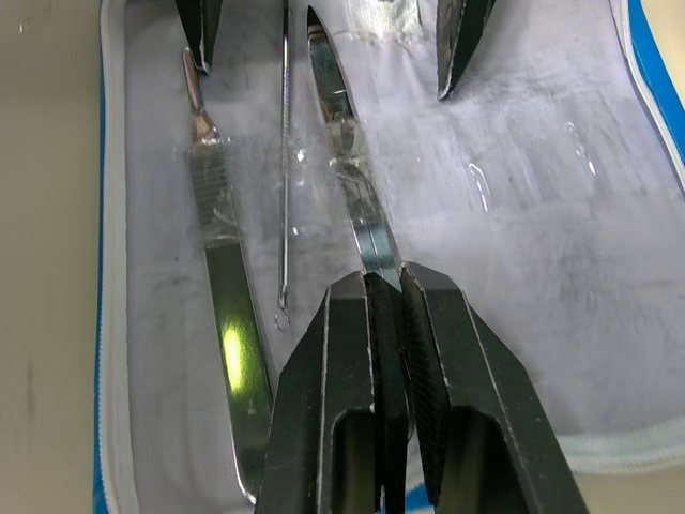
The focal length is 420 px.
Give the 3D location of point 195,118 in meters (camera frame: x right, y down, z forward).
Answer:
(-0.044, -0.040, 0.122)

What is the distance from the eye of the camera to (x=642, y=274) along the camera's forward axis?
0.394 ft

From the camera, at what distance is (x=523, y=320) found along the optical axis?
0.11 meters

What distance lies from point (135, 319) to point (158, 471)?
3.7cm

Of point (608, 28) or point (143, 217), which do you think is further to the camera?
point (608, 28)

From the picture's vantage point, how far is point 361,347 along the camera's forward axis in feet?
0.22

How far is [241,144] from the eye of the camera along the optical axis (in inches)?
4.78

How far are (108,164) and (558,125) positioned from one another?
13.4cm

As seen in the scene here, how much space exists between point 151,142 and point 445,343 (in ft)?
0.33

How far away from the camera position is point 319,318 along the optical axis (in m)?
0.08

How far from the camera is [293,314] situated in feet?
0.36

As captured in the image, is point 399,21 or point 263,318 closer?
point 263,318

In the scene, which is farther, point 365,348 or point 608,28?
point 608,28

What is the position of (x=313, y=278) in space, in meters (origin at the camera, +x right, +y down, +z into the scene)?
(-0.008, 0.007, 0.112)

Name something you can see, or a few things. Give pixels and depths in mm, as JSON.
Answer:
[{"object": "flat scalpel handle", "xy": [221, 288], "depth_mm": 110}, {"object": "thin probe", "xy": [284, 183], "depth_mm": 119}]

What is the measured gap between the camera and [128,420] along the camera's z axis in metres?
0.10

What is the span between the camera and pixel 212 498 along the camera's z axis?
98mm

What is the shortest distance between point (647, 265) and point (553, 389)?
0.05 metres
